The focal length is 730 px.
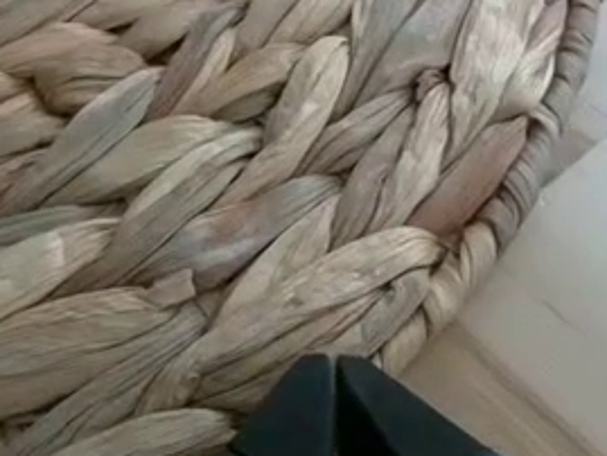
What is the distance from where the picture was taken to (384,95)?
0.436ft

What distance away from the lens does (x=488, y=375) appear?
12.3 cm

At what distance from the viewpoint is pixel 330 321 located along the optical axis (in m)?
0.113

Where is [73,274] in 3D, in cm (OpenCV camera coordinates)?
(-3.6, 0.7, 11.5)

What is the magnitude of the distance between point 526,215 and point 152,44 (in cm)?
7.4

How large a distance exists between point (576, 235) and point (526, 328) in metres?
0.022

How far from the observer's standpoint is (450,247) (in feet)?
0.412

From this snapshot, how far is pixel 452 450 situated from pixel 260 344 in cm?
4.1

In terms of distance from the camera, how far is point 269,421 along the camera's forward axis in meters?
0.081

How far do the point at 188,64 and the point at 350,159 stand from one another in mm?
34

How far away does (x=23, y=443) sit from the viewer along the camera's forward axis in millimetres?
99

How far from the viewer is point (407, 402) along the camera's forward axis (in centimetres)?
8.8

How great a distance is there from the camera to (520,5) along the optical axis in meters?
0.142

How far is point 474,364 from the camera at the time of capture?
124 mm

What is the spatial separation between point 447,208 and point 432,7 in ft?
0.135

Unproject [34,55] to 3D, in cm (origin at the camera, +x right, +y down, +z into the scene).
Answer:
(-4.8, -3.0, 13.1)

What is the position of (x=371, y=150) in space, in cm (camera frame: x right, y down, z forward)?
(1.2, -1.3, 12.8)

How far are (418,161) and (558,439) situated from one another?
0.051m
